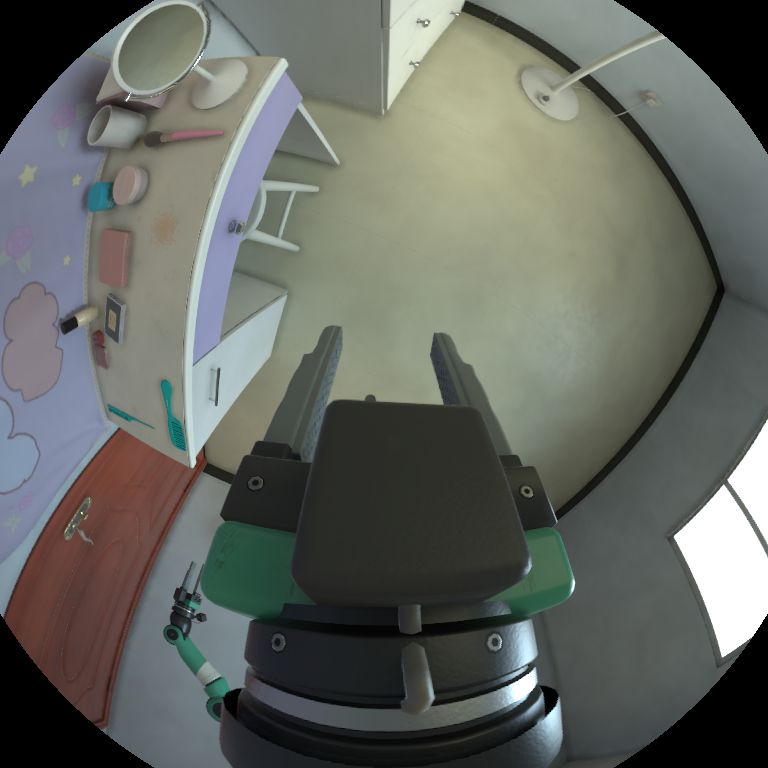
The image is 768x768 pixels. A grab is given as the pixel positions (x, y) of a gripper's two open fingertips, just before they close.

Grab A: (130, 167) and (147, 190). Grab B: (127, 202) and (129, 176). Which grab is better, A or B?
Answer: A

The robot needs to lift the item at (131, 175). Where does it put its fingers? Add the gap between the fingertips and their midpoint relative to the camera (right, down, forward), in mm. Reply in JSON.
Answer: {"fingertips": [[129, 208], [141, 161]], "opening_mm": 90, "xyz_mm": [-437, -349, 230]}

